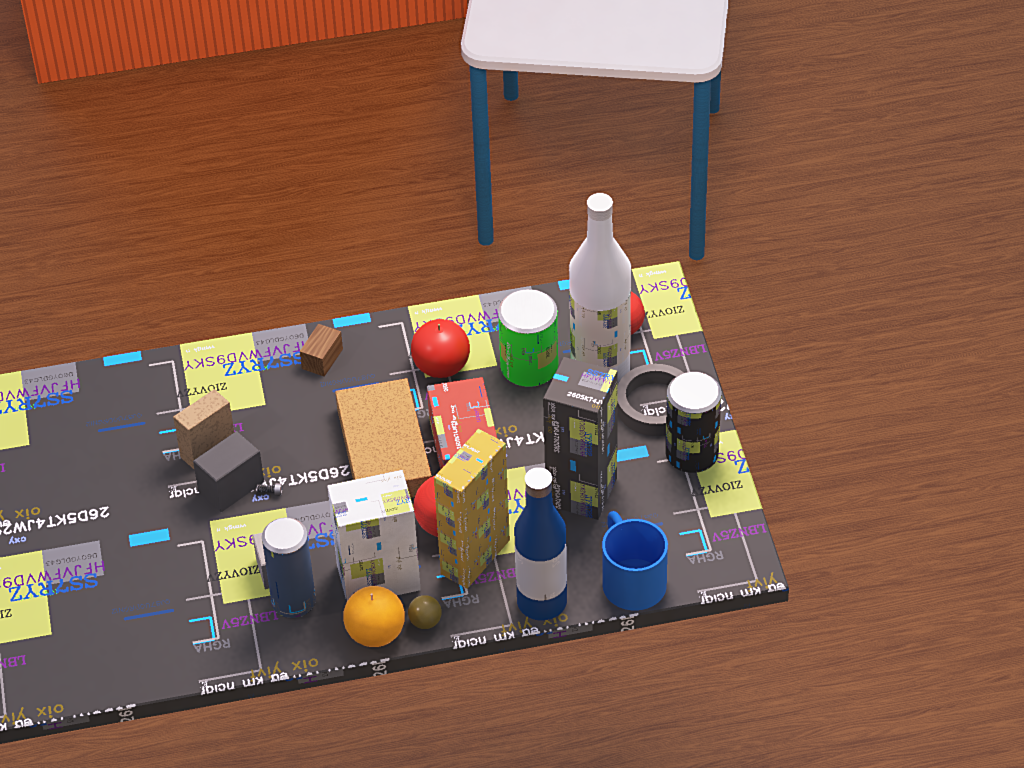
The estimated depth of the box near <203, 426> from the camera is 3.45 m.
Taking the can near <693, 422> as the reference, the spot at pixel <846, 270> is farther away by 1.59 m.
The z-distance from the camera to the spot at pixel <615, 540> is 3.34 m.
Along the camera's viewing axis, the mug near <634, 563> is 3.37 m out.
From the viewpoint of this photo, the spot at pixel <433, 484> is 3.38 m away.
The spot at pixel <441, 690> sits 4.41 m from the camera.
